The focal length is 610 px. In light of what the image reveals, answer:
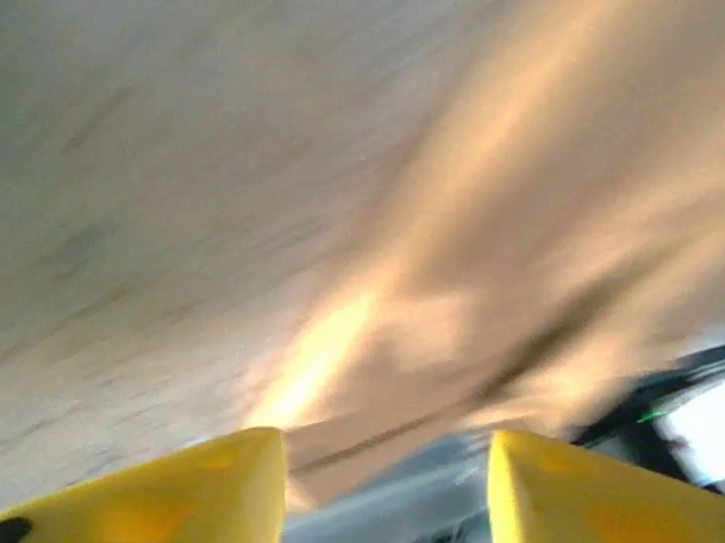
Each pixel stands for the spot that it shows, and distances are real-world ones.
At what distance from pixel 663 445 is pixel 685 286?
0.259m

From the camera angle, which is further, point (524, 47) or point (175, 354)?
point (175, 354)

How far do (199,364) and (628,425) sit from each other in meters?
0.392

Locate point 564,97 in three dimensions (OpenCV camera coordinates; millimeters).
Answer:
(29, -25, 84)

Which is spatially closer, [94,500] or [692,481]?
[94,500]

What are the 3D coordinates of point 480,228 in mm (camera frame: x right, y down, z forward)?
(21, -8, 106)

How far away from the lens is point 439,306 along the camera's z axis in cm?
12.6

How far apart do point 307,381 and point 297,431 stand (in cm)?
2.8

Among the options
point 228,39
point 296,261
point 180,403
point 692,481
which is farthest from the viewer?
point 692,481

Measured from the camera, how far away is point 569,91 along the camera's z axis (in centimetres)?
8.3

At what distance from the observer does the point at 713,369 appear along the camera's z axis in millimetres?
534

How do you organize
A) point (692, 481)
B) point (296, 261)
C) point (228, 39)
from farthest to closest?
point (692, 481) > point (296, 261) > point (228, 39)

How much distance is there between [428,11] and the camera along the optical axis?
6.3 cm

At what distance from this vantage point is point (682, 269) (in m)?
0.186

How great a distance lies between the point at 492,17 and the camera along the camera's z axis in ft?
0.220

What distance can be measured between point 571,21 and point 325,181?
37mm

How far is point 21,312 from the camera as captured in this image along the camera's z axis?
0.263 ft

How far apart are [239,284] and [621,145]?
6.8 centimetres

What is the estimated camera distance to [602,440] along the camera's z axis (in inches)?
17.07

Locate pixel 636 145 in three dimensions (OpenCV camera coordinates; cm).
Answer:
(4.8, -2.2, 10.4)

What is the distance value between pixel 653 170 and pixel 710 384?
0.539 m

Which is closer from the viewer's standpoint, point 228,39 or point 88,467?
point 228,39

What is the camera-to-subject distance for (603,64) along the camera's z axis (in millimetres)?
81
